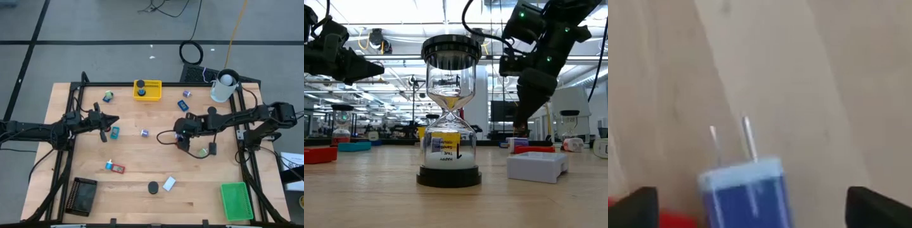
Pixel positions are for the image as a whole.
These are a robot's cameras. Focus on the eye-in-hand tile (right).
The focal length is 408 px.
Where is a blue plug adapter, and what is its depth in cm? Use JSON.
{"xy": [746, 217], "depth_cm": 13.5}
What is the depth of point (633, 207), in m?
0.090
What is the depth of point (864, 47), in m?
0.175
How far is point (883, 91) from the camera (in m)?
0.173
